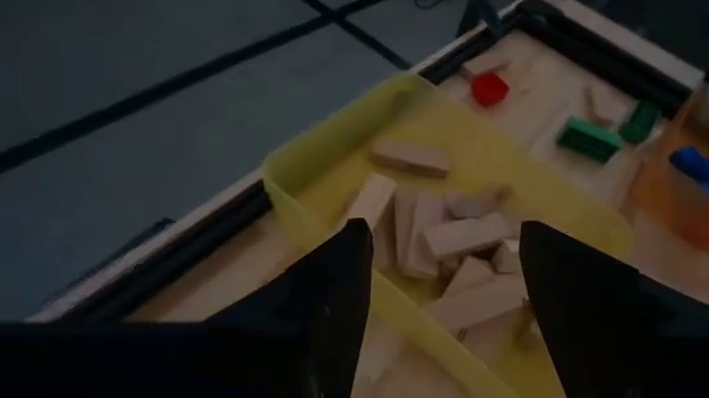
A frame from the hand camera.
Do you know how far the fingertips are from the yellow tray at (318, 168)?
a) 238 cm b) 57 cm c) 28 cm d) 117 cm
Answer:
c)
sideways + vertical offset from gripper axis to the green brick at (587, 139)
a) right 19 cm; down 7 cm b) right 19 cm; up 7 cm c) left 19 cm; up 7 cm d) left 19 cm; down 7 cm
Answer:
a)
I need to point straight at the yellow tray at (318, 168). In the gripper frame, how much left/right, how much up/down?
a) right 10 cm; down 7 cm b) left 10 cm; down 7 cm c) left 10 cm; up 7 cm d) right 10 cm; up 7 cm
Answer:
b)
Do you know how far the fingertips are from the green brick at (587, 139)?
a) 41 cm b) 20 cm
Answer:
a)
